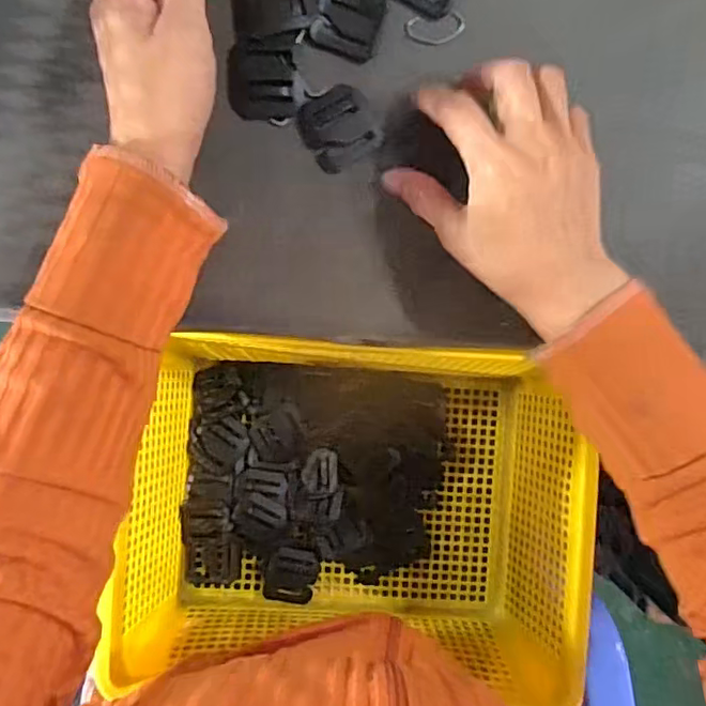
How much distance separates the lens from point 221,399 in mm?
468

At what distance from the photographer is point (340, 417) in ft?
1.546

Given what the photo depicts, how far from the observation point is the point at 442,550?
19.18 inches

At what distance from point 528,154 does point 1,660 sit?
0.309m

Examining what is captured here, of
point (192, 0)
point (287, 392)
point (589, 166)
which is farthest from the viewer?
point (287, 392)

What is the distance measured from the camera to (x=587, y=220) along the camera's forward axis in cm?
30.8

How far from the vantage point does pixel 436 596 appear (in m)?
0.489

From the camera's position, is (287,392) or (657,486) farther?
(287,392)

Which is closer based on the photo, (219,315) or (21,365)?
(21,365)

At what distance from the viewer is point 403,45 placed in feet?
1.142

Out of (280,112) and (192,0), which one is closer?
(192,0)

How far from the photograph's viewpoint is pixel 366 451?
475 millimetres

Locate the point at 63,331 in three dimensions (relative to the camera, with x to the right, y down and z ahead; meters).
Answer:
(-0.132, -0.010, 0.280)

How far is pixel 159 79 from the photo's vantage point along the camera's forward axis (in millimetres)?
282

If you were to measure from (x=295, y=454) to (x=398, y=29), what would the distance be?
0.297 meters

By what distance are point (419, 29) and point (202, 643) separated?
41.5 centimetres

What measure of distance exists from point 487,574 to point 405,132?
0.342 metres

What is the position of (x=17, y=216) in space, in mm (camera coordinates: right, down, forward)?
(-184, -75, 336)

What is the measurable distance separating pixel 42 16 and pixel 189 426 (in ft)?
0.921

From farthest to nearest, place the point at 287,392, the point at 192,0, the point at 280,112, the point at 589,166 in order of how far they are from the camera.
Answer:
the point at 287,392
the point at 280,112
the point at 589,166
the point at 192,0

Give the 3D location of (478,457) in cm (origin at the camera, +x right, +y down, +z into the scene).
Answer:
(10.0, 8.3, 49.0)

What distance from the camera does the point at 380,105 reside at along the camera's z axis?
348mm
